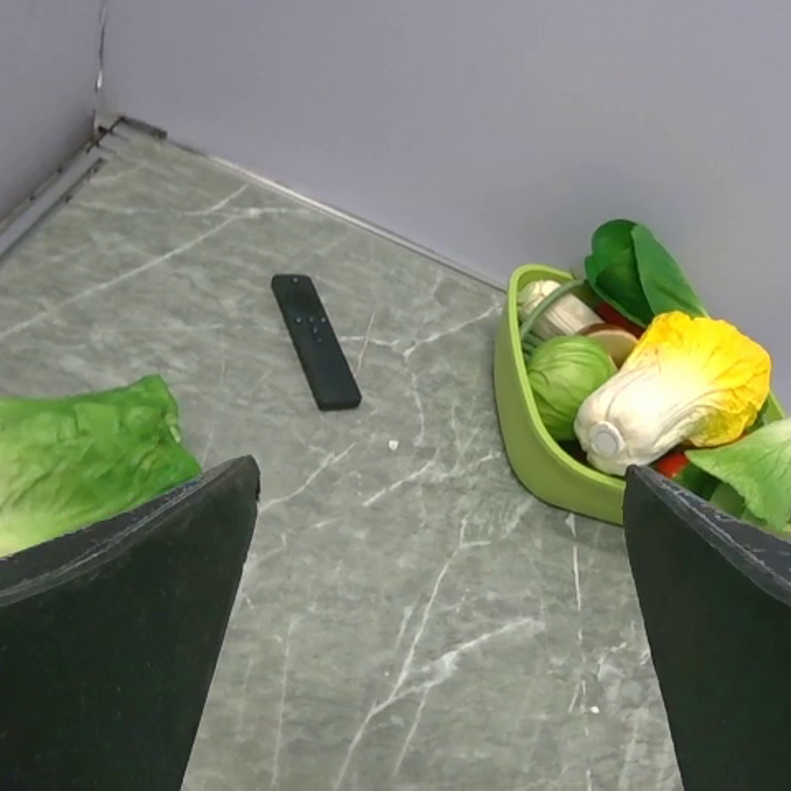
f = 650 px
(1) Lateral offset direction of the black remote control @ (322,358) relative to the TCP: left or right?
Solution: left
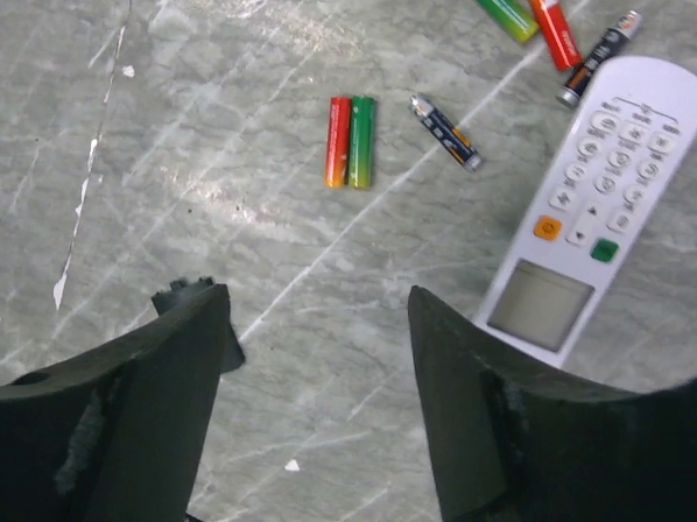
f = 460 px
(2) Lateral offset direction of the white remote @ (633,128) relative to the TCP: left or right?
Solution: right
